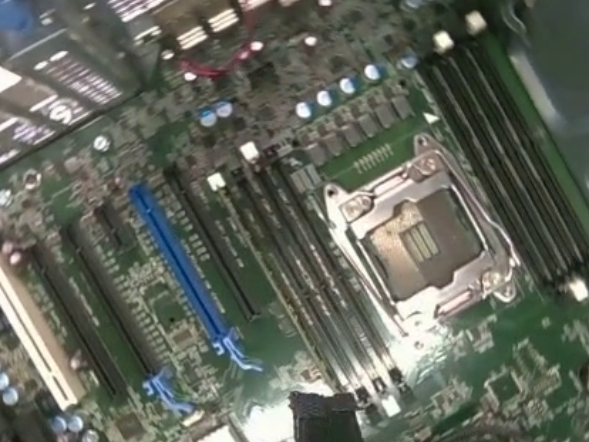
Q1. Give the depth of point 367,131 relative to the camera. (in meters) Leave out the unit.
A1. 0.295

Q2. What distance is point 510,145 from the camera at? (in meters) Leave out the unit.
A2. 0.300

Q3. What's the depth to point 266,427? (in meters) Leave out the unit.
A3. 0.302

Q4. I need the actual distance from point 510,145 to point 522,262, not the on-screen one. (in meters) Leave out the unit.
A4. 0.064

Q5. depth from camera for point 238,152
(in meters) Leave out the unit.
A5. 0.298

Q6. Give me the depth of point 522,262. (in meters) Leave out the unit.
A6. 0.305

Q7. What is the distance between the camera and point 245,9? (in meters) Leave out the unit.
A7. 0.269

